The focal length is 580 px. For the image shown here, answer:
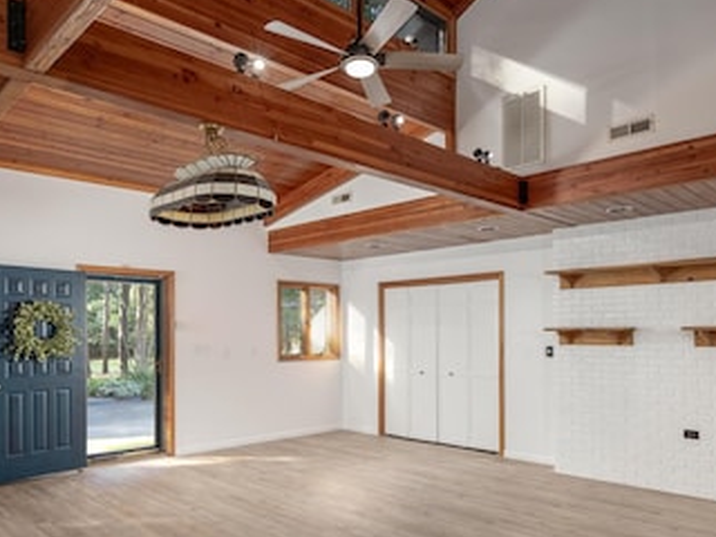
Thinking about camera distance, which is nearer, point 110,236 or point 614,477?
point 614,477

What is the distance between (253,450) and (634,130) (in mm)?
5305

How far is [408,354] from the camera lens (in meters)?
7.86

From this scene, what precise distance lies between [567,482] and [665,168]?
9.87ft

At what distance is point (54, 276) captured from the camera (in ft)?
19.6

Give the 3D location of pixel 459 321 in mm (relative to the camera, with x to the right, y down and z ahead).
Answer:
(1299, 717, 7343)

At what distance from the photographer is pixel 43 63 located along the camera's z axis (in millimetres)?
2624

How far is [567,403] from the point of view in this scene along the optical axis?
5.91 meters

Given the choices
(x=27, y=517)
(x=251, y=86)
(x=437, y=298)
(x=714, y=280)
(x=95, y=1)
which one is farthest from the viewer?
(x=437, y=298)

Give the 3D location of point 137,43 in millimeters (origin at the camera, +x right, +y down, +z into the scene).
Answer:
(-1063, -1058, 2949)

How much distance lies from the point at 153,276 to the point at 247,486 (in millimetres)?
2838

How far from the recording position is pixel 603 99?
5.23m

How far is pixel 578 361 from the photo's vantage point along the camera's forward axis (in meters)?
5.91

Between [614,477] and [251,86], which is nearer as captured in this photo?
[251,86]

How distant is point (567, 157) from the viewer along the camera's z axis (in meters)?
5.34

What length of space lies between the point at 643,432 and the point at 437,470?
2.04 metres

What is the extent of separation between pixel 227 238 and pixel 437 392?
11.0 ft

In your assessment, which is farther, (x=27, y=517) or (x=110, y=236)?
(x=110, y=236)

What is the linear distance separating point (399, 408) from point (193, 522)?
402cm

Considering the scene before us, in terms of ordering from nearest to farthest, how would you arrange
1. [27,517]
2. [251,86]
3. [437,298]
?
[251,86] < [27,517] < [437,298]

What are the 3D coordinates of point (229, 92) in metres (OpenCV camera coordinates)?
(-0.69, -0.92, 3.26)

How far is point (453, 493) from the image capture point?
5.07 m

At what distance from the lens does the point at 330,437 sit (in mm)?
7871
